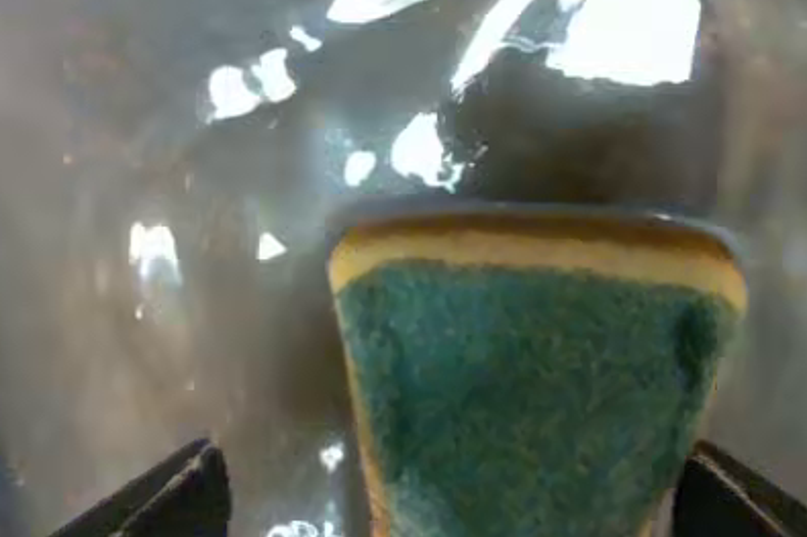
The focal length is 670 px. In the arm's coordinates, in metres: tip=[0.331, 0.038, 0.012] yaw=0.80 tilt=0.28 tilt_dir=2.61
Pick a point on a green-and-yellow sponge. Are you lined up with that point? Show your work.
Green-and-yellow sponge: at (538, 401)
Where the gripper would land: (448, 475)
Gap right in the picture ≈ 0.012 m
Gap up in the picture ≈ 0.013 m
Picture right, in the arm's axes = (cos(yaw), sin(yaw)) = (cos(0.80), sin(0.80)) = (0.697, 0.717)
Picture up, in the arm's axes = (-sin(yaw), cos(yaw)) = (-0.717, 0.697)
Move = gap right * picture right + gap up * picture up = 0.012 * (0.697, 0.717) + 0.013 * (-0.717, 0.697) = (-0.001, 0.018) m
New position = tip + move = (0.331, 0.038) + (-0.001, 0.018) = (0.330, 0.056) m
Distance to move = sqrt((-0.001)^2 + 0.018^2) = 0.018 m
Lined up (within 0.02 m)? 0.018 < 0.02, so yes
